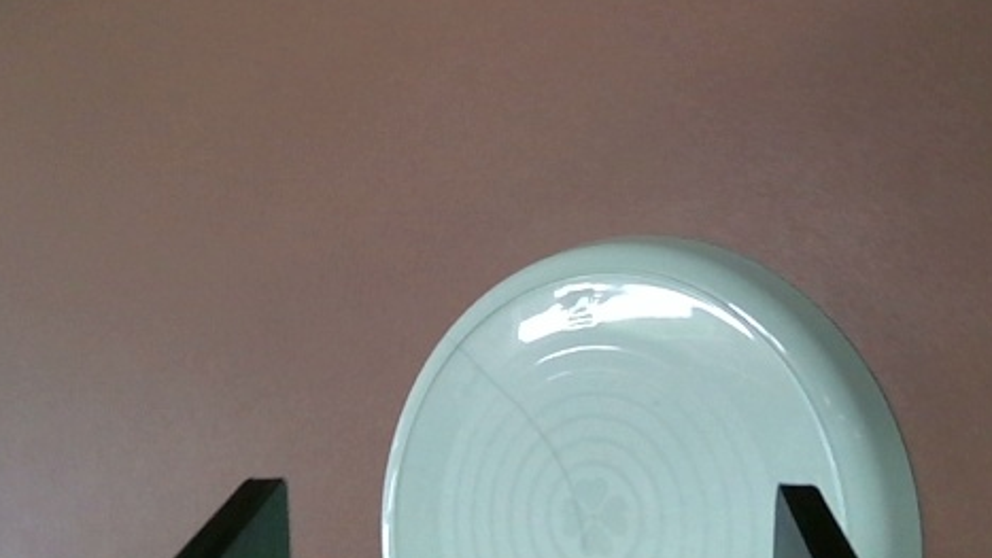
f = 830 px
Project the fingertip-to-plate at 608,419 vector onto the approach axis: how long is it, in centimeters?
around 8.6 centimeters
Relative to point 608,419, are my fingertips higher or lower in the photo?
lower
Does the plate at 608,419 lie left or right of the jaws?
right
